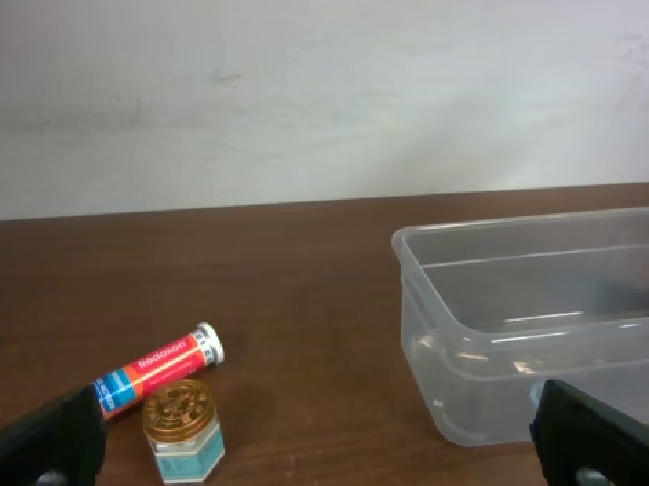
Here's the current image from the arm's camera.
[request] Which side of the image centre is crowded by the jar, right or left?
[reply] left
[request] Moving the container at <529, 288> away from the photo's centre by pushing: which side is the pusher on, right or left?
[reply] left
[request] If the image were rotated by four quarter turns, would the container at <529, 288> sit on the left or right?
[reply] right
